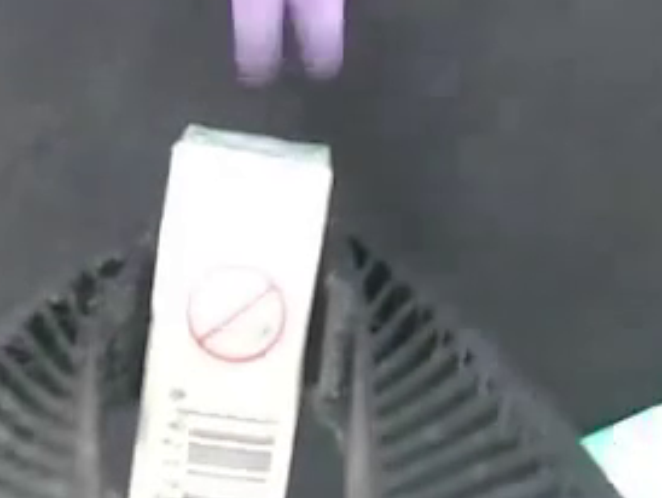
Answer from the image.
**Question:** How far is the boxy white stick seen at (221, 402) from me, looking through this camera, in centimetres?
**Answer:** 13.1cm

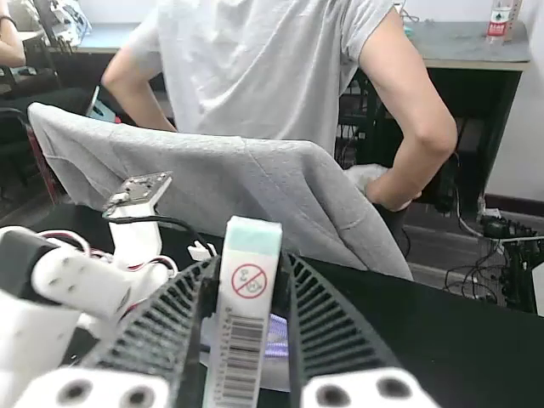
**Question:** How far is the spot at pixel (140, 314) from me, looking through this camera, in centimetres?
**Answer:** 10.0cm

